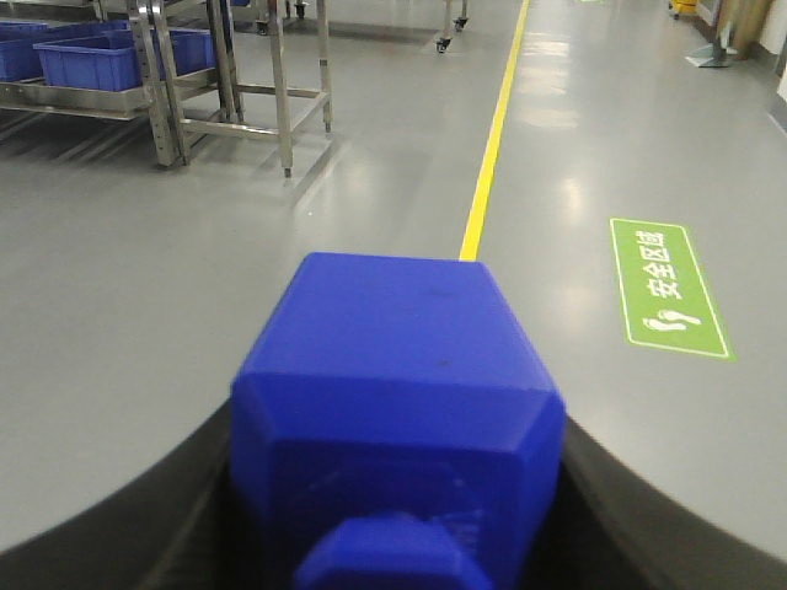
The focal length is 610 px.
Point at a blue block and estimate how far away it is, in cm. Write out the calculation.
Position in the image: (395, 390)
Edges: (233, 413), (562, 428)
Span in the image = sqrt((562 - 233)^2 + (428 - 413)^2) = 329 px
True span ≈ 4.6 cm
Distance = focal length * true span / span in the image = 610 * 4.6 / 329 = 8.5 cm
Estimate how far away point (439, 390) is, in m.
0.085
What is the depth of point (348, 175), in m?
2.614
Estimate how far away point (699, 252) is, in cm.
214.7
